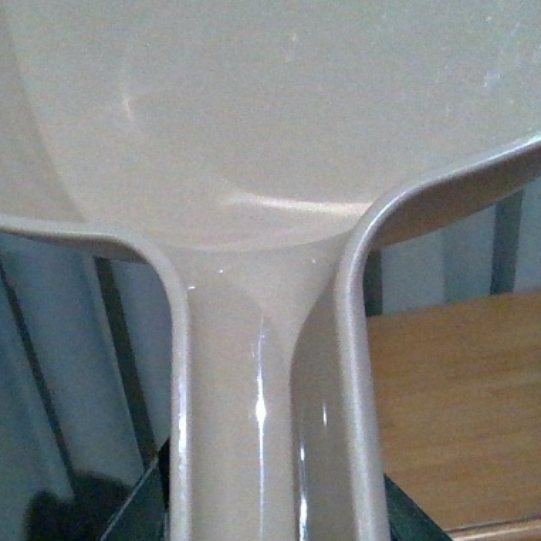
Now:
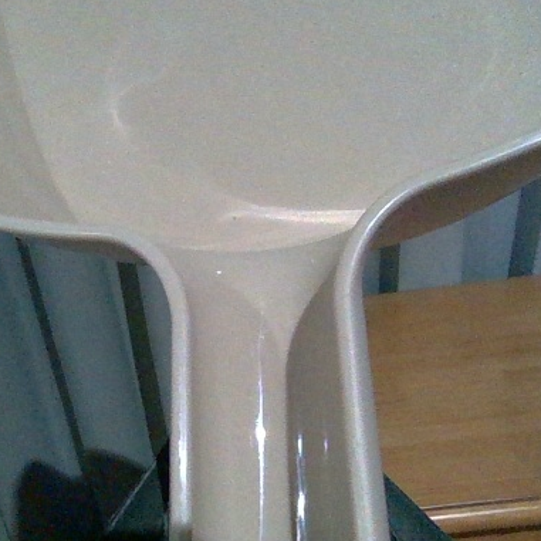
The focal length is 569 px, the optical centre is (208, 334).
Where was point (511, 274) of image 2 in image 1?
[493, 291]
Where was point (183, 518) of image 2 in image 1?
moved
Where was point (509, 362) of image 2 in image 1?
[494, 381]
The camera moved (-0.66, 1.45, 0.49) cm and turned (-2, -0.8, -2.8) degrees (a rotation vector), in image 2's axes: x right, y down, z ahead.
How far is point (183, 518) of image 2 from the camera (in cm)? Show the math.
Match in image 1: it moved, so can't triangulate
Depth by eye ~ 7.4 cm
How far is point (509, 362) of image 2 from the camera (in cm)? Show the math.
Match in image 1: (494, 381)
Lens distortion: small
With the camera's turn undone = (494, 381) rotated by (2, 0.8, 2.8) degrees = (501, 375)
Disparity in y = 375 - 362 = 13 px
Pixels from centre = 375 - 334 = 41 px
Depth = (focal length * move down - pixels from centre * move ahead) / disparity = (569 * 1.45 - 41 * 0.49) / 13 = (825.05 - 20.09) / 13 = 804.96 / 13 = 61.9 cm
